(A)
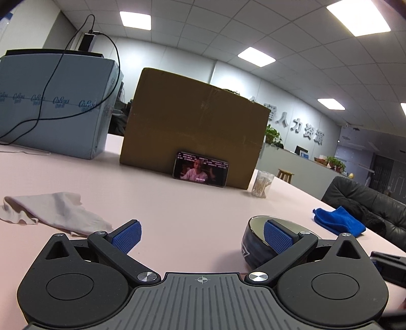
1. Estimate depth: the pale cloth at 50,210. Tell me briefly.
It's about 18 centimetres away.
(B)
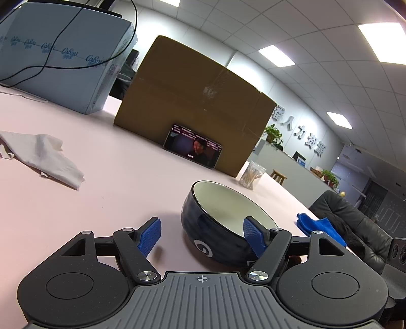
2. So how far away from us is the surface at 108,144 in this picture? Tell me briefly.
The surface at 108,144 sits about 33 centimetres away.
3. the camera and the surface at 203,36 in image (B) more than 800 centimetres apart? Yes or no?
no
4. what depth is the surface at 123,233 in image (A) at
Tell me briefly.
Its depth is about 11 centimetres.
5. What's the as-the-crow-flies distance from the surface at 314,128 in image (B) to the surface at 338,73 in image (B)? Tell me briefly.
Estimated: 282 centimetres.
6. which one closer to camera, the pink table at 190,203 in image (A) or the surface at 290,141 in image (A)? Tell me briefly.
The nearer one is the pink table at 190,203 in image (A).
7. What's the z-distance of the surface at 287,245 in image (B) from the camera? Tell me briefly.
Roughly 8 centimetres from the viewpoint.
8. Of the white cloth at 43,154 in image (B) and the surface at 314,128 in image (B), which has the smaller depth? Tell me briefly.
The white cloth at 43,154 in image (B).
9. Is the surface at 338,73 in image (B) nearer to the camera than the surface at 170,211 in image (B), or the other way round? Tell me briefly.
That's the surface at 170,211 in image (B).
